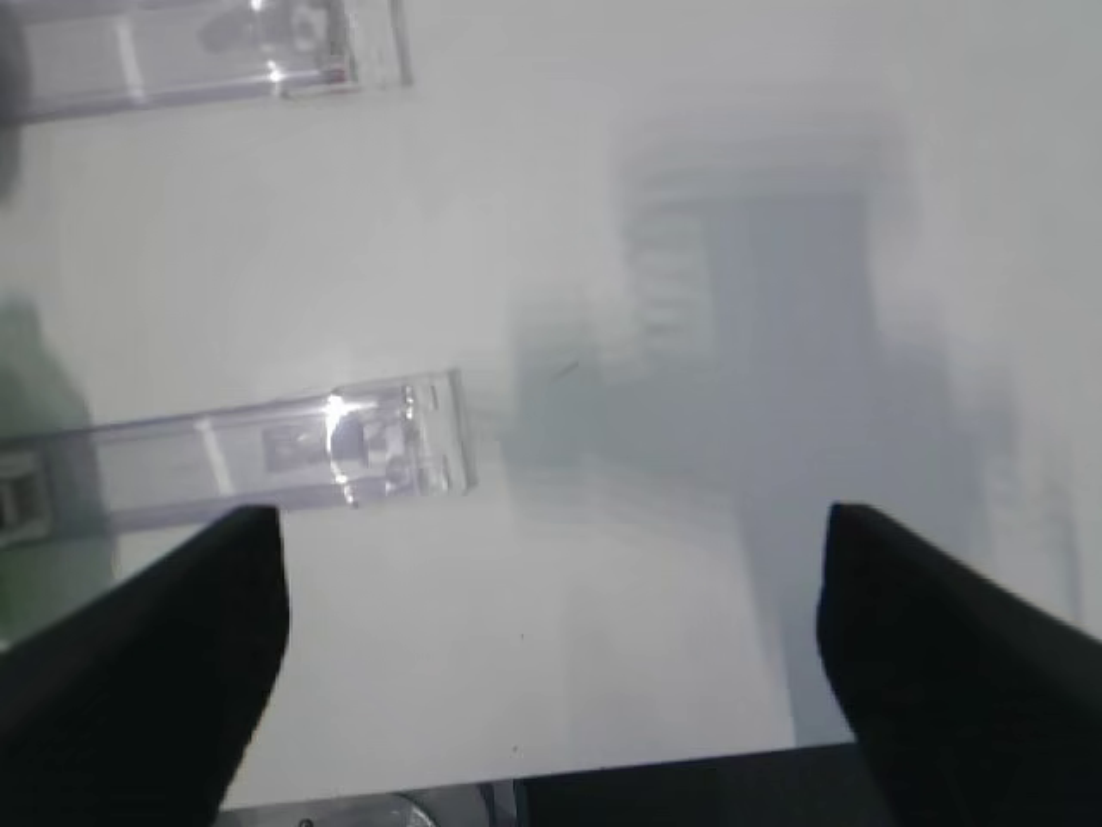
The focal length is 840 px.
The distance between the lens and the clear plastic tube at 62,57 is 24 cm.
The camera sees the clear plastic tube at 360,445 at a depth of 26 cm.
